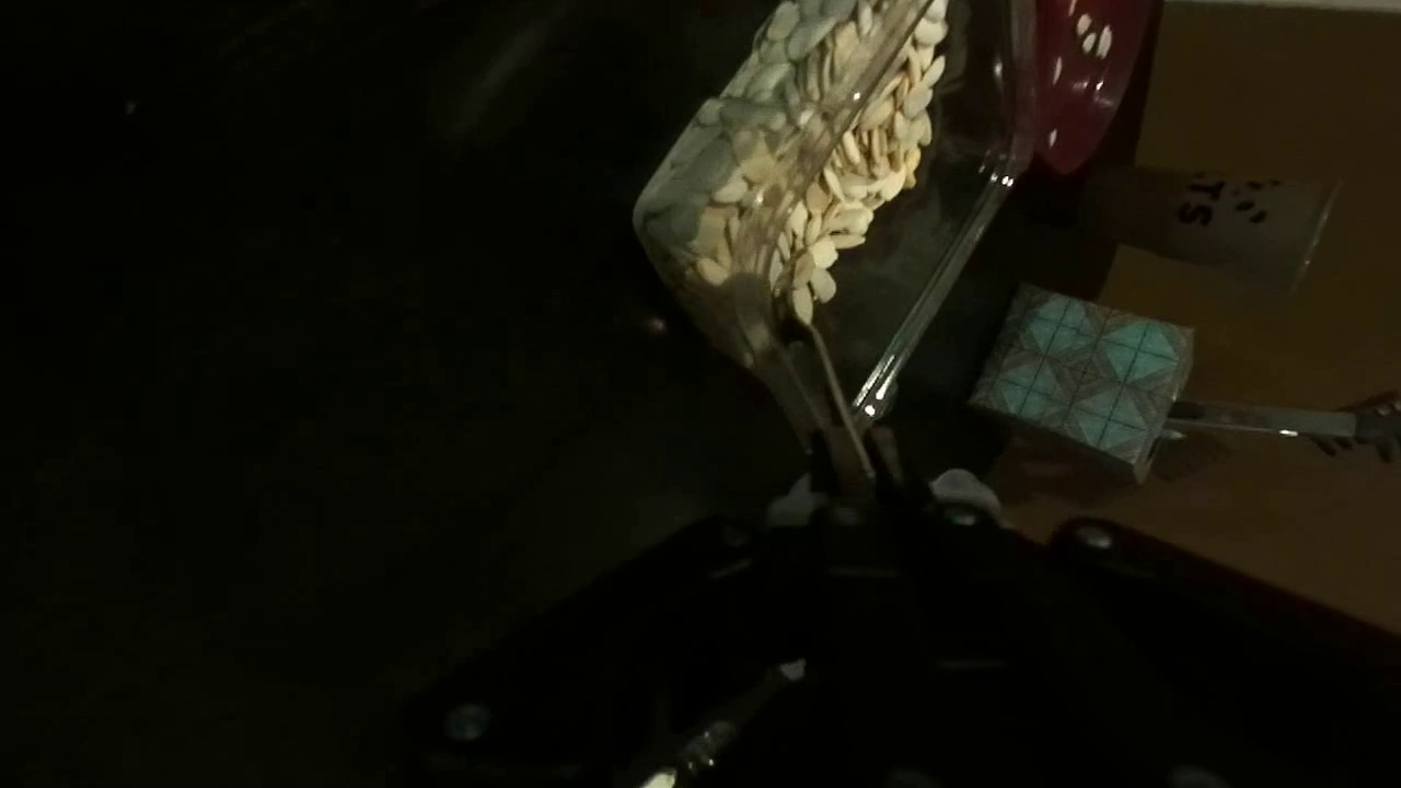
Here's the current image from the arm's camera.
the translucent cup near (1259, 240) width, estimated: 7.3 cm
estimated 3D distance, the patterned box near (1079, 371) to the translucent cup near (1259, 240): 17.2 cm
